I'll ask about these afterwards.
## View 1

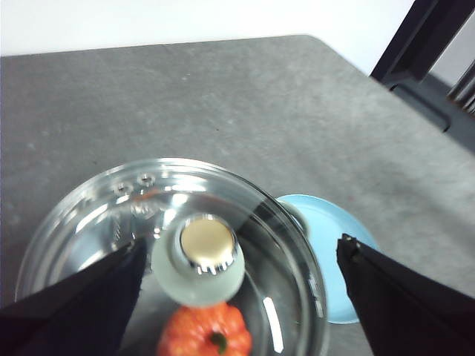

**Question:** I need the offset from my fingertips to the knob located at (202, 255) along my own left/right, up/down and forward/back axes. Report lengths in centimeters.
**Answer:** Left by 2.8 cm; down by 5.8 cm; forward by 8.1 cm.

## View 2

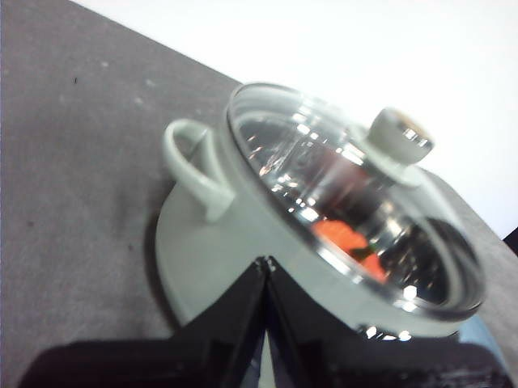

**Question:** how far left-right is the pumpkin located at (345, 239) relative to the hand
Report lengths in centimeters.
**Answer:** Right by 6.5 cm.

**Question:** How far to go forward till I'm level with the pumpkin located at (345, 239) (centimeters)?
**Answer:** 15.1 cm.

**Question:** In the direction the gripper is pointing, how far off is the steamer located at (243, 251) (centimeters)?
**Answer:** 7.6 cm.

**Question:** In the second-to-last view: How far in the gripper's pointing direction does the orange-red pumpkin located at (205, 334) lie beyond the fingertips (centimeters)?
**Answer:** 10.5 cm.

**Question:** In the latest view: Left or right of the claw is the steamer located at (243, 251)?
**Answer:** Left.

